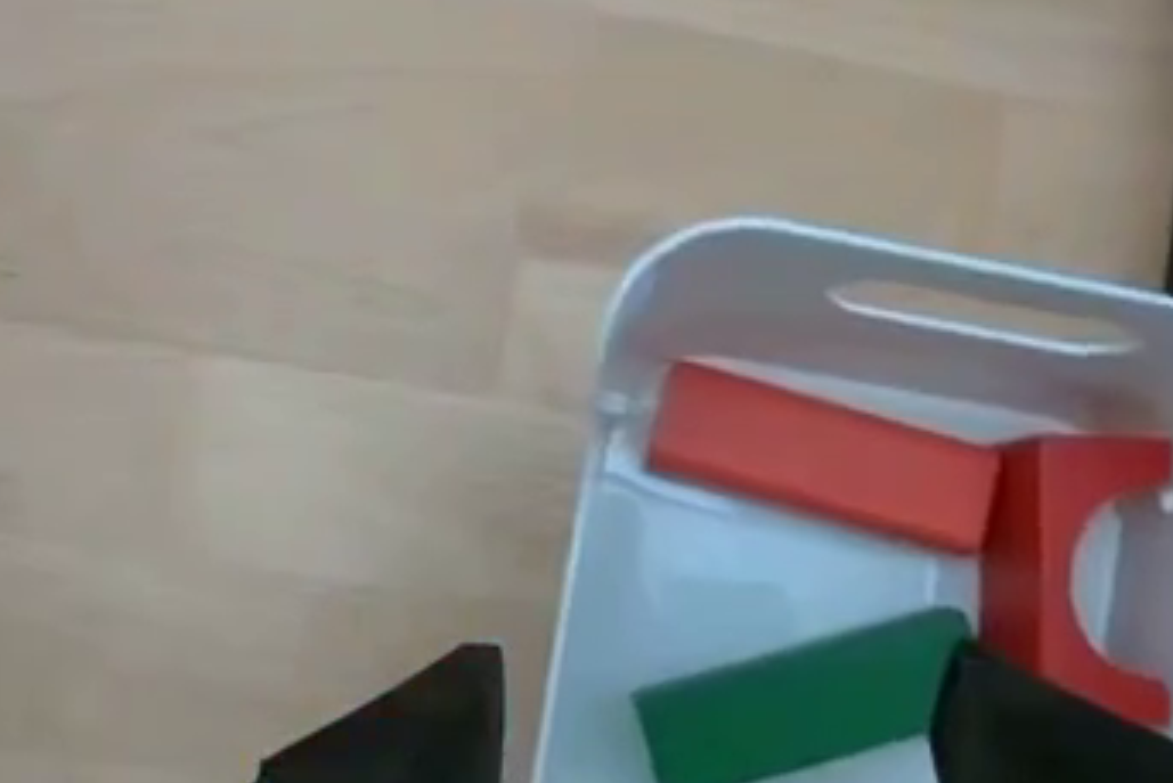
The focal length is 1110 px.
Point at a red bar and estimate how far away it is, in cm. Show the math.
Location: (784, 449)
Opposite edges: (657, 412), (990, 503)
Size in pixels = sqrt((990 - 657)^2 + (503 - 412)^2) = 345 px
Physical size: about 7.7 cm
Distance = focal length * physical size / size in pixels = 1110 * 7.7 / 345 = 24.8 cm
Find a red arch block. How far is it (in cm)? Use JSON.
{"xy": [1068, 470], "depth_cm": 23.0}
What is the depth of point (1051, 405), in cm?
24.6
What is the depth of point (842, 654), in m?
0.241
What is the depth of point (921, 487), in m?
0.244
